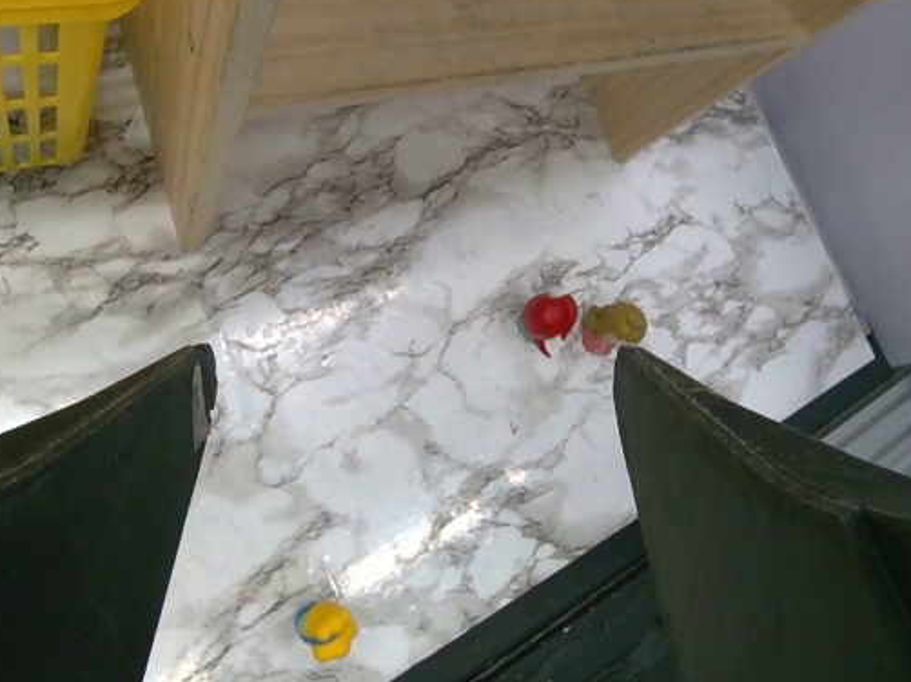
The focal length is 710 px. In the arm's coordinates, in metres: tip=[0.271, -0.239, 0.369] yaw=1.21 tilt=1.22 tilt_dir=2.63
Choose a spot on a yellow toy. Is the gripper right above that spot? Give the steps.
Yellow toy: pixel (325, 626)
Where the gripper would land: (220, 458)
Gap right in the image ~ 0.062 m
Gap up in the image ~ -0.096 m
Image right, in the arm's axes = (cos(yaw), sin(yaw)) = (cos(1.21), sin(1.21)) = (0.353, 0.936)
Image up, in the arm's axes = (-sin(yaw), cos(yaw)) = (-0.936, 0.353)
Move = gap right * image right + gap up * image up = 0.062 * (0.353, 0.936) + (-0.096) * (-0.936, 0.353) = (0.112, 0.024) m
New position = tip + move = (0.271, -0.239) + (0.112, 0.024) = (0.383, -0.215) m
Distance to move = sqrt(0.112**2 + 0.024**2) = 0.115 m
Lined up (within 0.02 m)? 0.115 >= 0.02, so no
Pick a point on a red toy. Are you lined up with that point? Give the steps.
Red toy: pixel (548, 318)
Where the gripper would land: (220, 458)
Gap right in the image ~ 0.219 m
Gap up in the image ~ 0.104 m
Image right, in the arm's axes = (cos(yaw), sin(yaw)) = (cos(1.21), sin(1.21)) = (0.353, 0.936)
Image up, in the arm's axes = (-sin(yaw), cos(yaw)) = (-0.936, 0.353)
Move = gap right * image right + gap up * image up = 0.219 * (0.353, 0.936) + 0.104 * (-0.936, 0.353) = (-0.020, 0.242) m
New position = tip + move = (0.271, -0.239) + (-0.020, 0.242) = (0.251, 0.003) m
Distance to move = sqrt((-0.020)**2 + 0.242**2) = 0.243 m
Lined up (within 0.02 m)? 0.243 >= 0.02, so no
